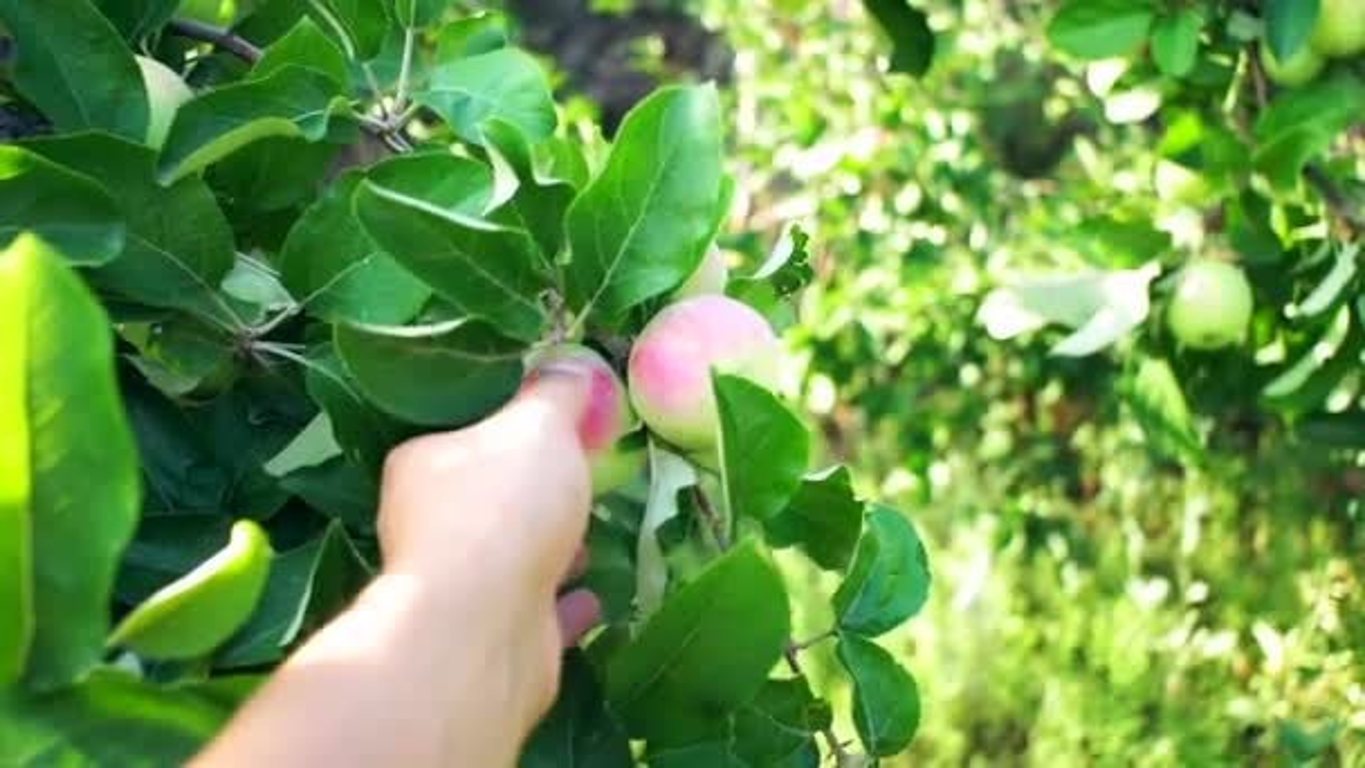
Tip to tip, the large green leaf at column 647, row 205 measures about 10.7 centimetres.
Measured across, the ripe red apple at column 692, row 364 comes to 6.7 centimetres.
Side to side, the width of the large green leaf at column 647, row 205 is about 5.5 centimetres.
